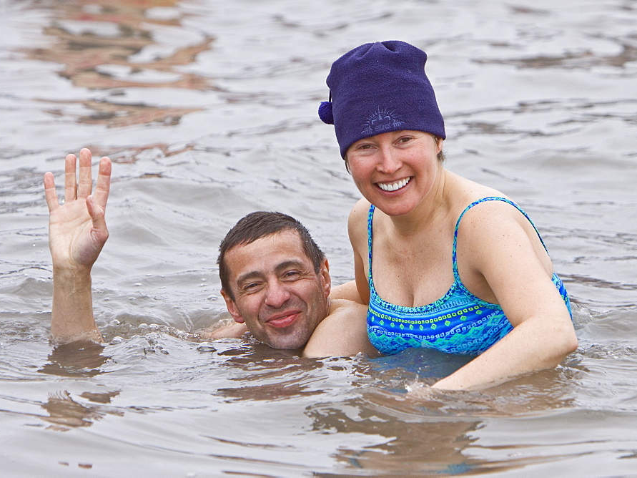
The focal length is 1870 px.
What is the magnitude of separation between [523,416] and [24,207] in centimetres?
1130

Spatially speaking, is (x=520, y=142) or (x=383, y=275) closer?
(x=383, y=275)

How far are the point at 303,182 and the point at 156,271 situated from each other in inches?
201

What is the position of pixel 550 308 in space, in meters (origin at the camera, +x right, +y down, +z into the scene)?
(0.95, 0.29, 7.67)

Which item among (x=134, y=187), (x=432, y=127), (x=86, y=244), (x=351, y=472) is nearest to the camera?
(x=351, y=472)

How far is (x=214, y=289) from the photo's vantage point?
14404mm

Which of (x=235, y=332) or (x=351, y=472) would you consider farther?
(x=235, y=332)

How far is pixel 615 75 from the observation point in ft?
93.2

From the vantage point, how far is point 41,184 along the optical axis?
20069mm

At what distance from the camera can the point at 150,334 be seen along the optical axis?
38.4 ft

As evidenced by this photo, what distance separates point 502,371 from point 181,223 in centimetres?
994

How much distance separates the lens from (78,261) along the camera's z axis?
1044 centimetres

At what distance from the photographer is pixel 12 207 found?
18365mm

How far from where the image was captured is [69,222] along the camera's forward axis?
10730 millimetres

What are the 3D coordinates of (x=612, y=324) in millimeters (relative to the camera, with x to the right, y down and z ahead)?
(1883, 547, 11967)

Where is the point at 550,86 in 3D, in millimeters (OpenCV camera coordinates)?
(3416, -2240, 27543)

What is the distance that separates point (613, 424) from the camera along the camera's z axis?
775cm

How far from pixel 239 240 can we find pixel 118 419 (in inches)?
98.6

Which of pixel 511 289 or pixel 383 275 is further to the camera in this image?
pixel 383 275

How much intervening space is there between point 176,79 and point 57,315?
823 inches

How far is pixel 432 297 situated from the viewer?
358 inches

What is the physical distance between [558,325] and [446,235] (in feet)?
4.56

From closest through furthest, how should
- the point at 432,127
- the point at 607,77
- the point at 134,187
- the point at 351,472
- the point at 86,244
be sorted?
the point at 351,472 < the point at 432,127 < the point at 86,244 < the point at 134,187 < the point at 607,77
